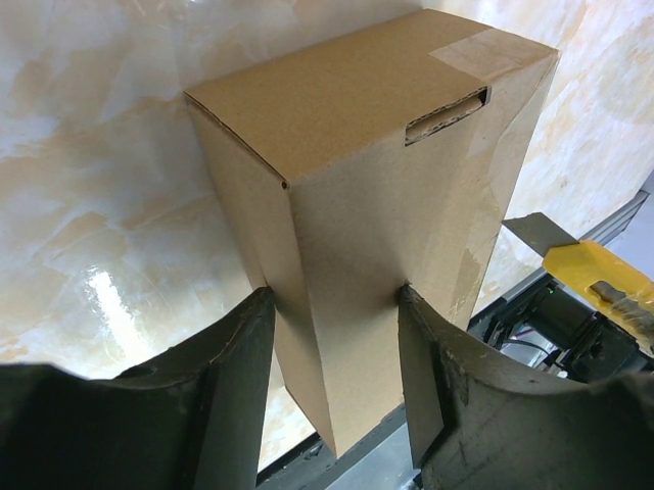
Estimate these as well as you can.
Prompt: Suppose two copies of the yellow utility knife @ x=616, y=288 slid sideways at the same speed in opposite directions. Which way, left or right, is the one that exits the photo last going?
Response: left

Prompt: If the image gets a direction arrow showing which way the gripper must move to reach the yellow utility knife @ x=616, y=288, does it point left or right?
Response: right

